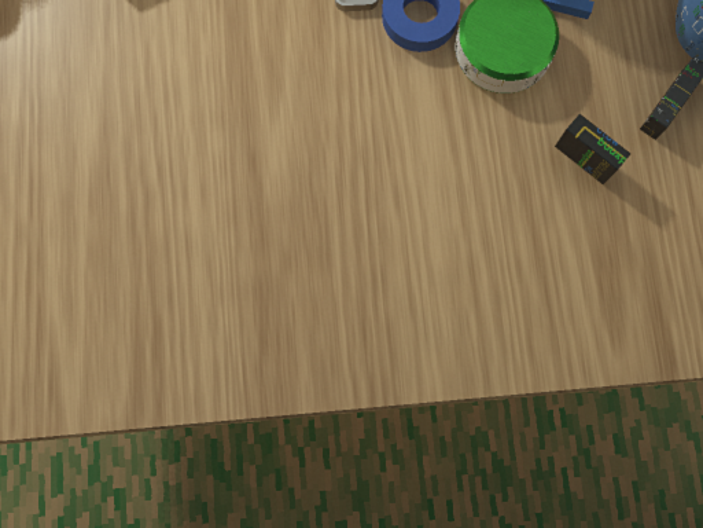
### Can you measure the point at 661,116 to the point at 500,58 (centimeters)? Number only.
14.1

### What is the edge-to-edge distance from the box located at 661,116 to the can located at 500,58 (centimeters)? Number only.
9.4

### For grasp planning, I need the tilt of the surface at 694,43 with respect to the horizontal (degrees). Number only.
80

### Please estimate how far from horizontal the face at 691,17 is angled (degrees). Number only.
86

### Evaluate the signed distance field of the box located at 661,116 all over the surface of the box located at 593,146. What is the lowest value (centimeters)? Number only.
4.2

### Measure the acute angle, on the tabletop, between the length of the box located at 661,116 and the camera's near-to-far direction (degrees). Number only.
38

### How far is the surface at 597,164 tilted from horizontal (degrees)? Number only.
89

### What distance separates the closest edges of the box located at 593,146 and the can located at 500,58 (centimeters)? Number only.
5.0

